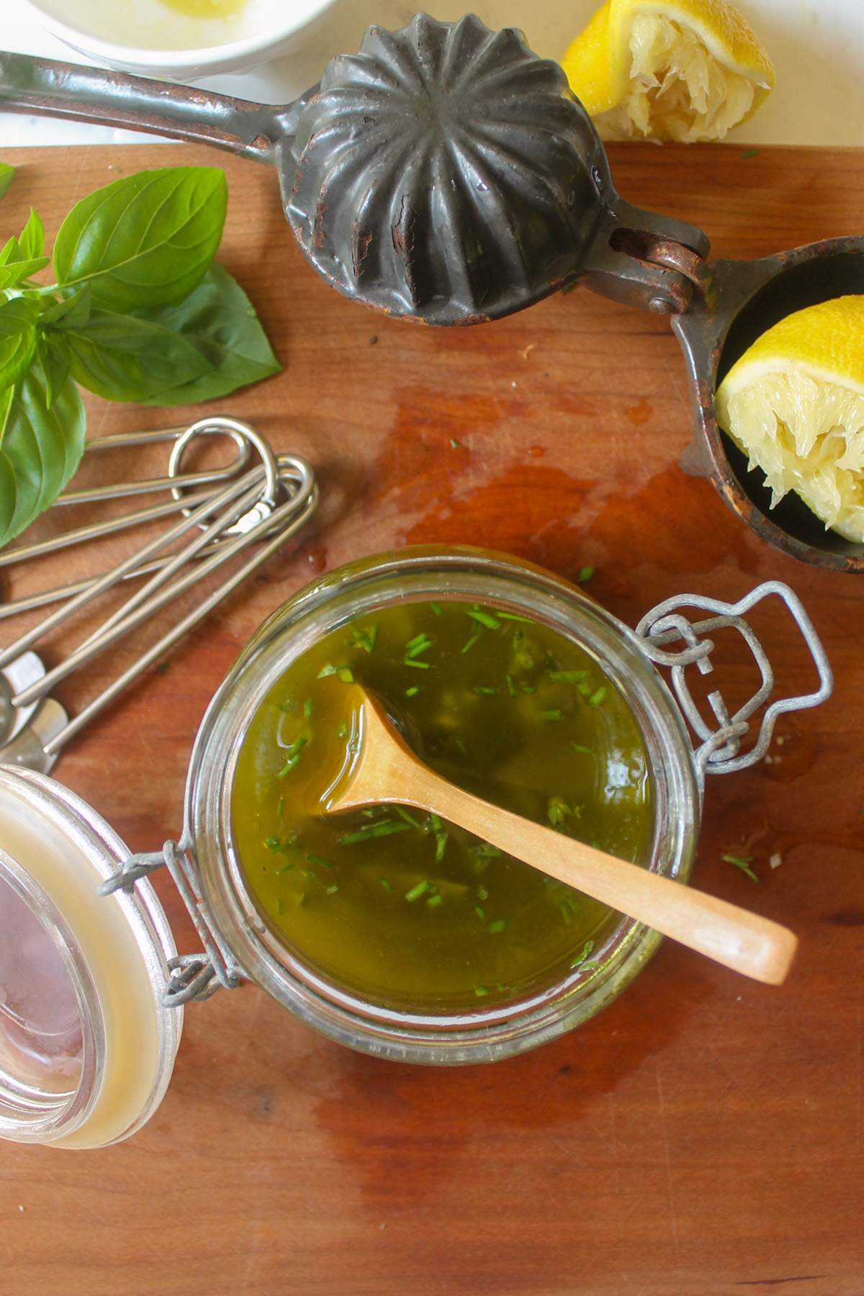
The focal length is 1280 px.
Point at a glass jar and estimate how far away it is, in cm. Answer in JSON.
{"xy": [290, 646], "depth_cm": 26.4}
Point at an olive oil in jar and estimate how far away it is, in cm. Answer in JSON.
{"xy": [426, 866], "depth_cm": 26.2}
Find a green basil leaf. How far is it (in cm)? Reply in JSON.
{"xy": [144, 236], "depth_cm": 27.2}
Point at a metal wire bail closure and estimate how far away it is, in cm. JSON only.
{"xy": [701, 651], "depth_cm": 24.7}
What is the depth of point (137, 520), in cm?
29.0
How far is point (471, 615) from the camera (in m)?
0.267
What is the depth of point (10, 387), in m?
0.269
